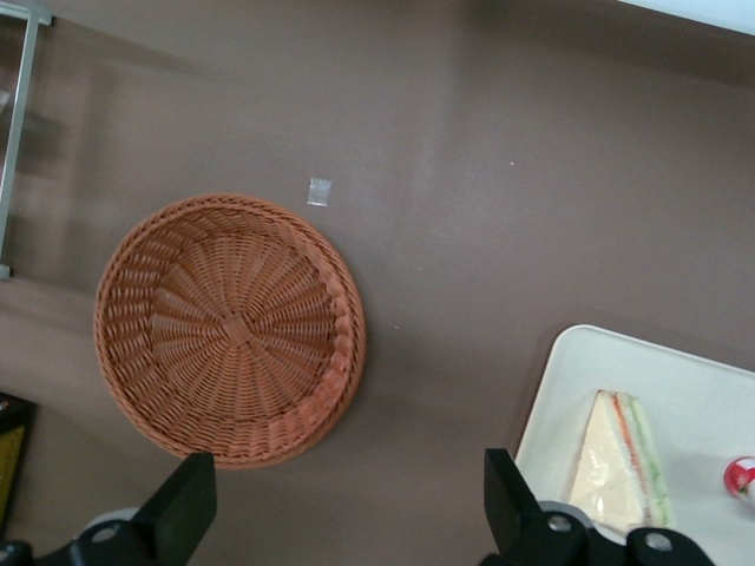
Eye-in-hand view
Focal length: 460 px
**Question:** Across, is the basket bigger than 70 centimeters?
**Answer:** no

**Question:** Find the distance between the basket and the camera. (Unit: centimetres)
**Answer:** ~52.7 centimeters

